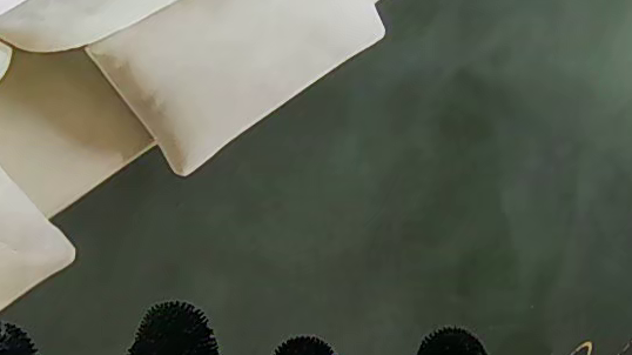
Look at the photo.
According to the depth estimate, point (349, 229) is 70.9 centimeters from the camera.
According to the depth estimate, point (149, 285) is 58.7 centimeters from the camera.
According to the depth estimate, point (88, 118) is 59.3 centimeters from the camera.
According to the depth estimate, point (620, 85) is 91.9 centimeters from the camera.
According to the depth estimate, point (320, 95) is 72.1 centimeters from the camera.
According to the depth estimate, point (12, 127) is 55.8 centimeters from the camera.
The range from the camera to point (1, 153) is 54.9 centimeters.
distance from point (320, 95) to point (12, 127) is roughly 31.7 centimeters
